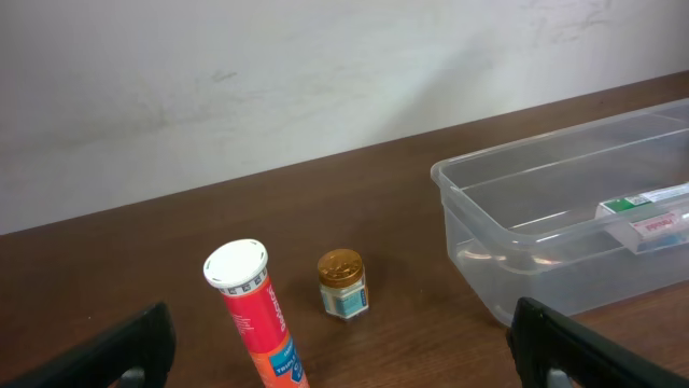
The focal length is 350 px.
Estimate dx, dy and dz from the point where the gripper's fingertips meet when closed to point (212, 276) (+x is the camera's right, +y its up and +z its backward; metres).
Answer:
(-0.065, -0.007, -0.078)

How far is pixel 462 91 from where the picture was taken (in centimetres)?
63.7

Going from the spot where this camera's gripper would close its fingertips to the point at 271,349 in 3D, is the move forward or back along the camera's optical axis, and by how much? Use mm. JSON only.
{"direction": "forward", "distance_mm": 104}

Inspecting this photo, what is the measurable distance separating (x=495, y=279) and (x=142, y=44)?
543mm

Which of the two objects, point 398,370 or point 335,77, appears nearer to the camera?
point 398,370

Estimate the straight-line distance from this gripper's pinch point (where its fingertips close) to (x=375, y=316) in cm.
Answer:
22.6

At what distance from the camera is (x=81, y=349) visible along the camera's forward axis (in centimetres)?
6.7

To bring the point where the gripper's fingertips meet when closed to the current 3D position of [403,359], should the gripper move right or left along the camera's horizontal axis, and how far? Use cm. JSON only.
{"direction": "right", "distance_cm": 4.5}

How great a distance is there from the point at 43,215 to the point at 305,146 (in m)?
0.448

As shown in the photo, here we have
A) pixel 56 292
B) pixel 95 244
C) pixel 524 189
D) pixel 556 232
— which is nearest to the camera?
pixel 556 232

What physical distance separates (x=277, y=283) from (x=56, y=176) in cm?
44.9

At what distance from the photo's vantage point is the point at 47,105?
0.504 meters

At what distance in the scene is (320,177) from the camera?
0.562 meters

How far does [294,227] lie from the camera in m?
0.449

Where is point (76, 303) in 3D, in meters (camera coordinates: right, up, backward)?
(-0.302, -0.122, -0.389)

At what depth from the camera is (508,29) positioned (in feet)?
1.983

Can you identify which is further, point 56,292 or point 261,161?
point 261,161

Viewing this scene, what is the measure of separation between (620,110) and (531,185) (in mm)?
413

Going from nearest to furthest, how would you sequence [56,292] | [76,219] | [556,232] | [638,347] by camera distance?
[556,232] < [638,347] < [56,292] < [76,219]

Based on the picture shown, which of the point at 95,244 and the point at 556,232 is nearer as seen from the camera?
the point at 556,232

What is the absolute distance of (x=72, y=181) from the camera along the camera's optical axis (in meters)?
0.559

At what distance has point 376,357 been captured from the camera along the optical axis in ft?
0.894

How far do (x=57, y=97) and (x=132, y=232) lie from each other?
22.4 centimetres

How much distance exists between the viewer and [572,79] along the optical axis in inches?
26.65

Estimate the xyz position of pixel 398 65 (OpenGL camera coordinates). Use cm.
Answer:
(9.0, 21.9, -59.1)

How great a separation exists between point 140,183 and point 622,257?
64.2cm

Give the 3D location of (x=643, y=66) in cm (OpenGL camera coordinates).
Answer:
(60.2, 26.0, -70.0)
